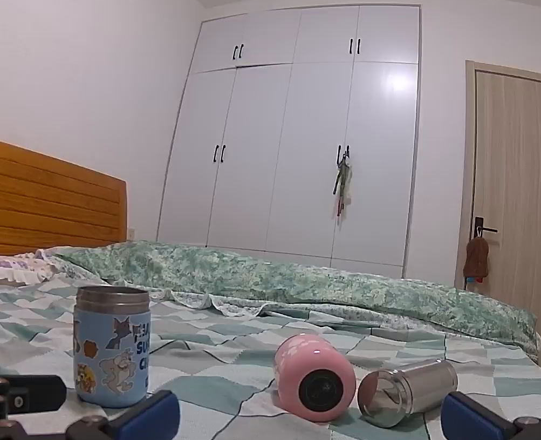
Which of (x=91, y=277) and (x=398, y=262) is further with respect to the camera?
(x=398, y=262)

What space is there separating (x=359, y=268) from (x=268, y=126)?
1.11m

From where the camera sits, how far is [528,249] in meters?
1.94

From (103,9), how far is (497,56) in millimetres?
2451

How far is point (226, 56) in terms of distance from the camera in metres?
2.88

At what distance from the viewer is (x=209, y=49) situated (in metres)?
2.95

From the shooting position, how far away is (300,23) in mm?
2708

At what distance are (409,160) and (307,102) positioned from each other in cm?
76.8

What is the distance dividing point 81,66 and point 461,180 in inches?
89.63

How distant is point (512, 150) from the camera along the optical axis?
206.2 centimetres

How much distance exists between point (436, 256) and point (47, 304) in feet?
6.39

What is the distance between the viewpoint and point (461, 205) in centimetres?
212.3

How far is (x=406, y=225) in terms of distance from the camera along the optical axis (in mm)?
2216

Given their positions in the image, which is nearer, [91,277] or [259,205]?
[91,277]

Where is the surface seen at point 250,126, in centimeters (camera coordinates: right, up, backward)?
(-14.2, 63.8, -268.9)

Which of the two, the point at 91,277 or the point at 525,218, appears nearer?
the point at 91,277

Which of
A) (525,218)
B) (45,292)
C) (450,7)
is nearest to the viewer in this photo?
(45,292)

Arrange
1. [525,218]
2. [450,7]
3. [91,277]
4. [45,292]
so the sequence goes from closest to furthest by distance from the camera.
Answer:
1. [45,292]
2. [91,277]
3. [525,218]
4. [450,7]

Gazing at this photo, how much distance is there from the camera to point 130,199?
2.55m

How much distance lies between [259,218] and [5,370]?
7.255 feet

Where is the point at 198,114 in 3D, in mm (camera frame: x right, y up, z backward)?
(-531, 784, -2866)

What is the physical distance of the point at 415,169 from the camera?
225.5 cm

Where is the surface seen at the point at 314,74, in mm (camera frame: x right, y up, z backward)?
(269, 996, -2591)
